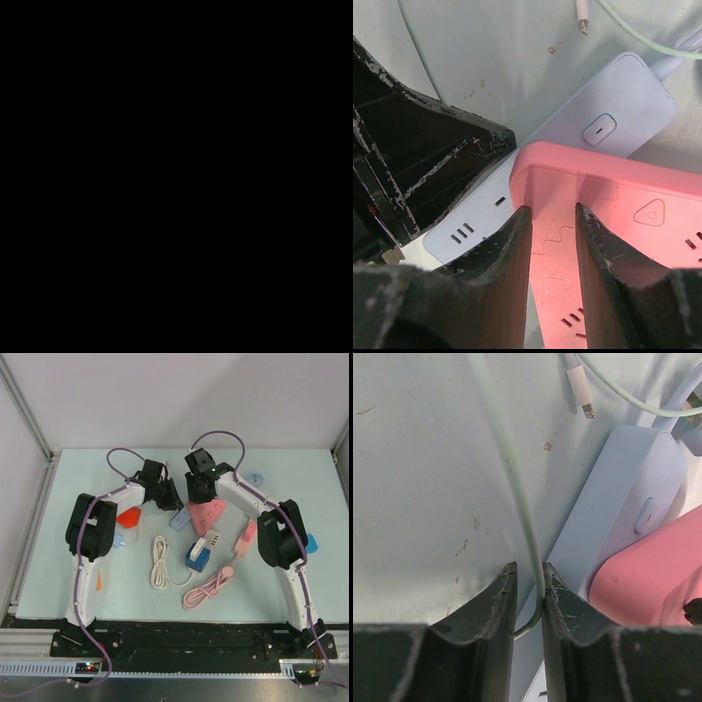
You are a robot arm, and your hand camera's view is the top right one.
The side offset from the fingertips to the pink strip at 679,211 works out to 0.061 metres to the right.
